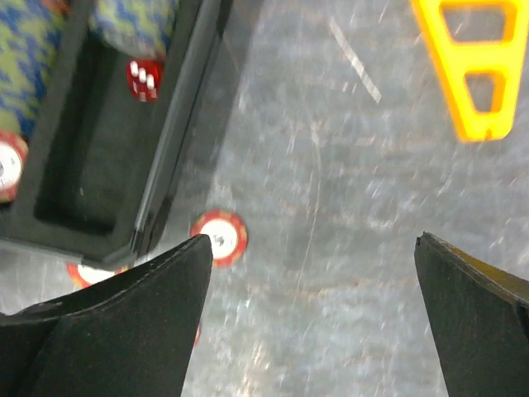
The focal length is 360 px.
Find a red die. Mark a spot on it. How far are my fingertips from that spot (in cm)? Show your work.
Where the fingertips would meet: pixel (312, 240), depth ≈ 15.0 cm
Red die: pixel (144, 70), depth ≈ 20.1 cm
Forward = object depth - fingertip depth = 20.1 - 15.0 = 5.1 cm
Right of the fingertips ≈ -9.6 cm
Down from the fingertips ≈ -9.0 cm
Distance = √(forward² + right² + down²) = √(5.1² + (-9.6)² + (-9.0)²) = 14.1 cm
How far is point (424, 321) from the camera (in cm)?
28.0
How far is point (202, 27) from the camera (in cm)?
20.1
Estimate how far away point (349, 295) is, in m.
0.271
